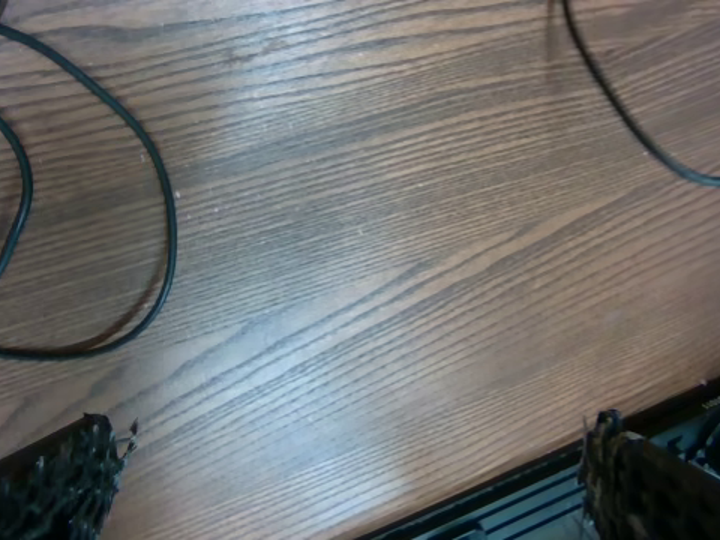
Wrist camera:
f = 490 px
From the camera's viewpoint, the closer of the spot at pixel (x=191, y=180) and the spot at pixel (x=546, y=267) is the spot at pixel (x=191, y=180).
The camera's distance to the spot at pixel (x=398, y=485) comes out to thirty-six centimetres.
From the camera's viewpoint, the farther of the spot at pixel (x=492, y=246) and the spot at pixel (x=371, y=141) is the spot at pixel (x=492, y=246).
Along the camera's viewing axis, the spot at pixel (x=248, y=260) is twenty-six centimetres out.
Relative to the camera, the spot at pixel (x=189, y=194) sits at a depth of twenty-four centimetres.
